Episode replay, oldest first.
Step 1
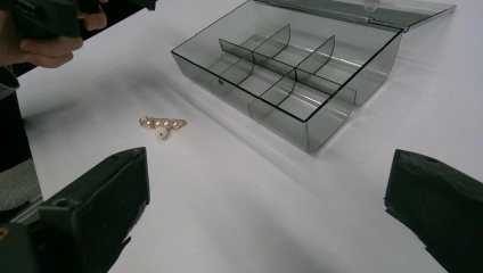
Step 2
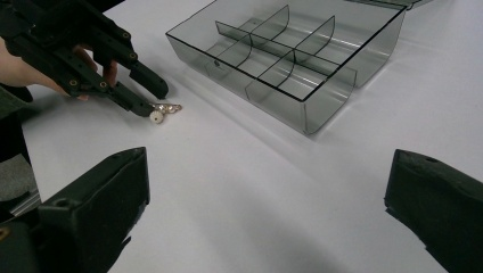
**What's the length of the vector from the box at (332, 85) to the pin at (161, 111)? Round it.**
About 16 cm.

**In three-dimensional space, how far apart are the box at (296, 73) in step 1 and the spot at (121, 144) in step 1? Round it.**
Roughly 19 cm.

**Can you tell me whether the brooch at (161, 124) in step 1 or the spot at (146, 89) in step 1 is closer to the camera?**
That's the brooch at (161, 124) in step 1.

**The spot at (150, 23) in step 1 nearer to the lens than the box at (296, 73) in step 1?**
no

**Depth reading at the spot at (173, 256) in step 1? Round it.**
The camera is 17 cm from the spot at (173, 256) in step 1.

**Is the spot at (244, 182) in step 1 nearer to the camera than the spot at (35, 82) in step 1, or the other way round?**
The spot at (244, 182) in step 1, I think.

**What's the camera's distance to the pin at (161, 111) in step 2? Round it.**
Roughly 25 cm from the viewpoint.

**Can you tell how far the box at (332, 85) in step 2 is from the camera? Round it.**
Estimated at 17 cm.

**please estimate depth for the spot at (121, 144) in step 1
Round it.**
Somewhere near 26 cm.

